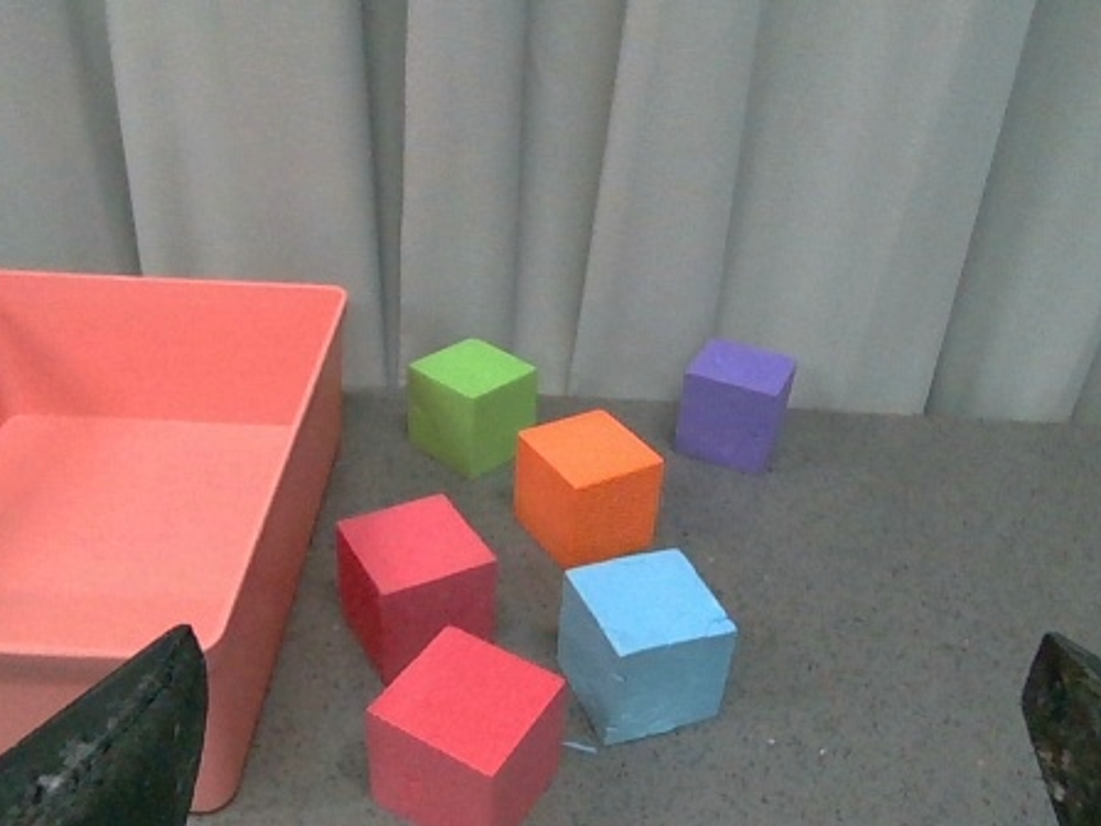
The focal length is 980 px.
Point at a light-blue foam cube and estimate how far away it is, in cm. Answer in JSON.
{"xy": [647, 642], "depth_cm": 42.5}
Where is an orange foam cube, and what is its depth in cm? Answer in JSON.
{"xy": [586, 478], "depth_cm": 53.0}
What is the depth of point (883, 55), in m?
0.595
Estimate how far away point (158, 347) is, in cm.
63.6
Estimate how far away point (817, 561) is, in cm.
57.8
